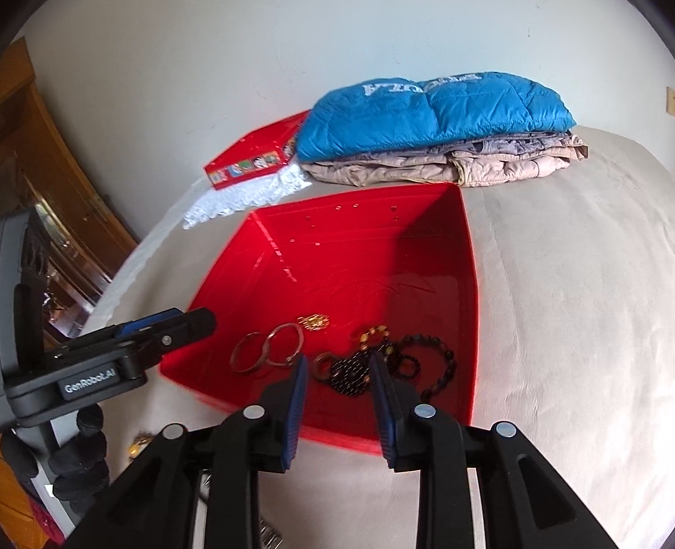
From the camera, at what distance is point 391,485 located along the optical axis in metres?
0.144

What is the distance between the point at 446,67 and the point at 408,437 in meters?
0.698

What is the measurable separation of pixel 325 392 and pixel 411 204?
20.1 cm

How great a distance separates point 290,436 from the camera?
0.070m

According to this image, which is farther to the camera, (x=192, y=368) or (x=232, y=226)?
(x=232, y=226)

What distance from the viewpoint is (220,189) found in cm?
59.9

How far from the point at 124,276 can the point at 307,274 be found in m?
0.582

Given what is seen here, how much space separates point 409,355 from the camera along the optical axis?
0.678 ft

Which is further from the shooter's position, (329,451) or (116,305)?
(116,305)

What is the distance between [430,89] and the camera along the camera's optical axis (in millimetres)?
361

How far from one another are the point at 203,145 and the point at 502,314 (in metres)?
0.985

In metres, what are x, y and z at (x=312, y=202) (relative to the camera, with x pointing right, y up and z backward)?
(-0.028, 0.081, -0.303)

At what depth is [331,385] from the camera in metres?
0.210

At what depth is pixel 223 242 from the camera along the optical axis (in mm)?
449

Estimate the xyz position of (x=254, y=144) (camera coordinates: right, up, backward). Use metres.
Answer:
(-0.241, 0.383, -0.707)

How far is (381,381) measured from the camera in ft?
0.315

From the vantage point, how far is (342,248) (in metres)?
0.329

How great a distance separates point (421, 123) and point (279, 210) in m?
0.245

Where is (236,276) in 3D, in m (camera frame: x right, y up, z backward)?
(-0.119, -0.001, -0.308)

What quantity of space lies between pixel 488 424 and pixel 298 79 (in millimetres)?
781

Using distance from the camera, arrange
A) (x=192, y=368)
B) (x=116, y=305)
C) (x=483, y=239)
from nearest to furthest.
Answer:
(x=192, y=368), (x=483, y=239), (x=116, y=305)

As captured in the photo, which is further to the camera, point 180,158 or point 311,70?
point 180,158

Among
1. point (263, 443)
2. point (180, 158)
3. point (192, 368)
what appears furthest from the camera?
point (180, 158)
